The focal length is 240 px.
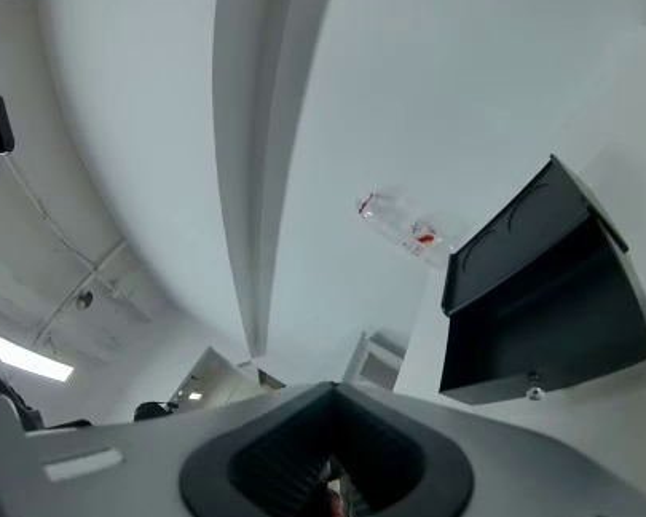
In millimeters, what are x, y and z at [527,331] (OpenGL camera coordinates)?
(253, -89, -235)

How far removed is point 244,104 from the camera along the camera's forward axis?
23.17 inches

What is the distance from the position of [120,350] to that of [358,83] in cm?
345.9

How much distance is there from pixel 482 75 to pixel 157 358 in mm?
3414

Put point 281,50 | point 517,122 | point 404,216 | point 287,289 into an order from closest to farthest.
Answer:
point 517,122
point 281,50
point 404,216
point 287,289

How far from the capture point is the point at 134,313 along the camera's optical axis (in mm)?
2352

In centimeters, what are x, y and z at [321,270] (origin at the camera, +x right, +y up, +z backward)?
(-0.7, -5.1, -102.1)

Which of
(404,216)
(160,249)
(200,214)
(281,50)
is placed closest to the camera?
(281,50)

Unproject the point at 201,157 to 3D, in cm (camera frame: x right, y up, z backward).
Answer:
(-35.5, 29.7, -64.5)

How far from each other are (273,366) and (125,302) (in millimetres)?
1852

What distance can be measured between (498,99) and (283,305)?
136.5cm

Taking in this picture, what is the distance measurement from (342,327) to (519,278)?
3.685 ft

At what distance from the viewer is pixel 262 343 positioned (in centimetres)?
227.2

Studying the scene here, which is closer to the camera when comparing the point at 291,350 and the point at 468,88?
the point at 468,88

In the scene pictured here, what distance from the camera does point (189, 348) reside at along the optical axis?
2.555 metres

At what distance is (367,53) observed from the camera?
16.46 inches

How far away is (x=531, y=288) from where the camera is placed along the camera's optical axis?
0.240m

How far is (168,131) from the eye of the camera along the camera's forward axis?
641 mm

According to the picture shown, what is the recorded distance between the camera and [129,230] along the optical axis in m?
1.570

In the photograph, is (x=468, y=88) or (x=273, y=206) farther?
(x=273, y=206)

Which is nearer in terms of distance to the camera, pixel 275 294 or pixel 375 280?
pixel 375 280

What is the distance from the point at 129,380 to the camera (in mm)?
2218

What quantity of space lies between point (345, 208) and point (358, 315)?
23.19 inches
